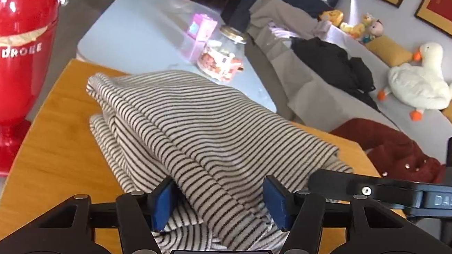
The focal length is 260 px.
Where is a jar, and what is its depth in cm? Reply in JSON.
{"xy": [222, 58], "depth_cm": 70.8}
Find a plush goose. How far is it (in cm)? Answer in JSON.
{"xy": [421, 87], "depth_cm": 122.7}
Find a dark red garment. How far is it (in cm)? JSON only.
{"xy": [394, 154], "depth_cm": 80.9}
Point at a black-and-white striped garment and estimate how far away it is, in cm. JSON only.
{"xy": [183, 126], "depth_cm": 16.3}
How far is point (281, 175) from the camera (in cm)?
16.3
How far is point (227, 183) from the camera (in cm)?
13.7
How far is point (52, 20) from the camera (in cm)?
44.0
